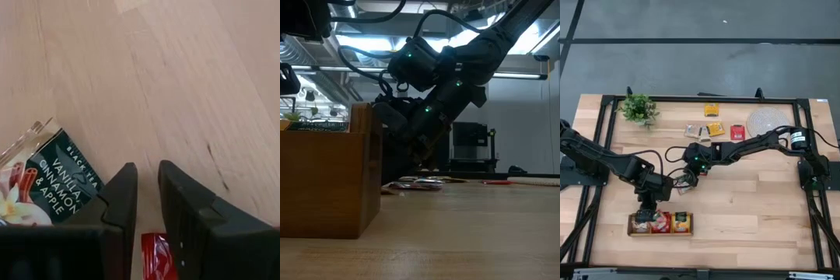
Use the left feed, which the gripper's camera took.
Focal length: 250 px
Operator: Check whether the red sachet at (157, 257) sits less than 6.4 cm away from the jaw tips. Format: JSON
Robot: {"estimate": true}
